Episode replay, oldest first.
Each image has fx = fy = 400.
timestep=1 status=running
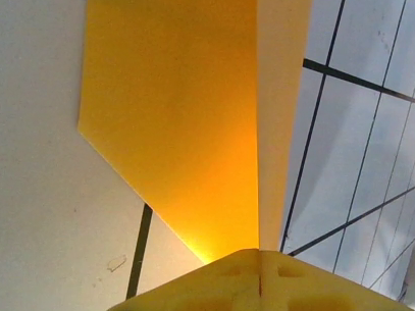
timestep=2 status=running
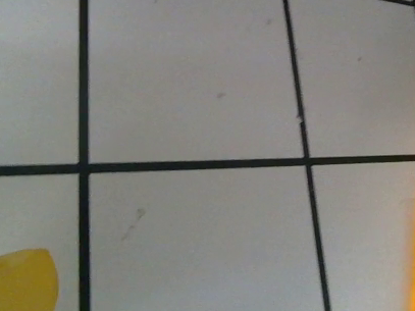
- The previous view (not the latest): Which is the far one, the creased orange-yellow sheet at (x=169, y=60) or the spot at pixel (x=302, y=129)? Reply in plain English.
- The spot at pixel (x=302, y=129) is the more distant one.
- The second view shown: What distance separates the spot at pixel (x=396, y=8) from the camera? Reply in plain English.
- The depth is 23.4 cm.
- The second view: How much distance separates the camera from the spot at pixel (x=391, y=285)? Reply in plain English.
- It's roughly 19.3 cm from the lens.
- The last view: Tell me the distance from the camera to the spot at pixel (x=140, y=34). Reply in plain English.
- The camera is 17.5 cm from the spot at pixel (x=140, y=34).
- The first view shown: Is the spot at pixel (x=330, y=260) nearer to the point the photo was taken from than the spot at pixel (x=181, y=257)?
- no
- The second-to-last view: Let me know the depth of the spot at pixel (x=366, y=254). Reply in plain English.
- Maybe 36.6 cm.
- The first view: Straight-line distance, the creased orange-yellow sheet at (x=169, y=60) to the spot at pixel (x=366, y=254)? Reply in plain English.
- 32.3 cm
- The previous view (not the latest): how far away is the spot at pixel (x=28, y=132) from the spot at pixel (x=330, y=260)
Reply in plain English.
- About 24.4 cm.
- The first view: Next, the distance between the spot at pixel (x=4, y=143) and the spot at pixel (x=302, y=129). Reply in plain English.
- It's about 13.3 cm.
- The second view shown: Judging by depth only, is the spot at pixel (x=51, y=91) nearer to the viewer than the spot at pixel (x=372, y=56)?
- yes
